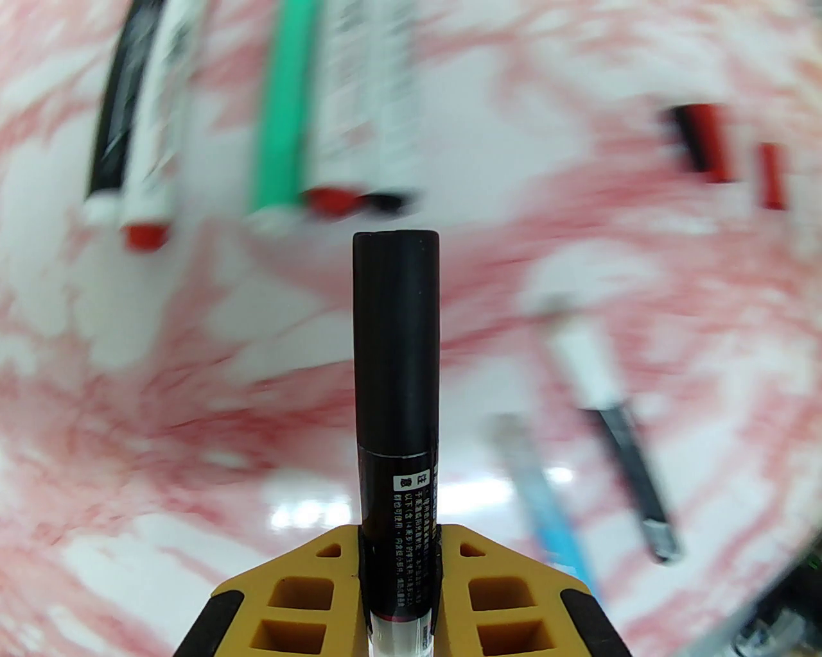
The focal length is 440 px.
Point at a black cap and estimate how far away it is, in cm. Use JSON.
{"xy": [395, 263], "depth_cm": 6.7}
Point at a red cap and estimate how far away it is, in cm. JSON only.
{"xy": [146, 238], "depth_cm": 10.9}
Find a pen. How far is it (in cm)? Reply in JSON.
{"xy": [104, 199], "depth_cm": 10.1}
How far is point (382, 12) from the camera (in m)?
0.111
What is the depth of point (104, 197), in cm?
10.1
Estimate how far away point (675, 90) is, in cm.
15.0
